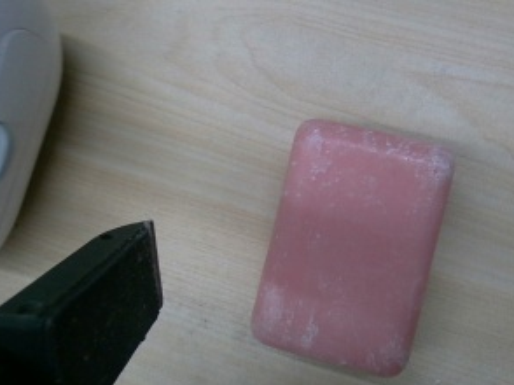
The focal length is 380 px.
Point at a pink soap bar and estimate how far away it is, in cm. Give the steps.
Pixel: (368, 182)
Edges: (324, 362), (379, 134)
Span in pixels = sqrt((379 - 324)**2 + (362 - 134)**2) = 235 px
Real span ~ 7.5 cm
Distance = focal length * real span / span in pixels = 380 * 7.5 / 235 = 12.1 cm
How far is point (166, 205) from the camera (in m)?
0.16
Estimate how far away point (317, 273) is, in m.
0.12
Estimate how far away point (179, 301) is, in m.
0.16
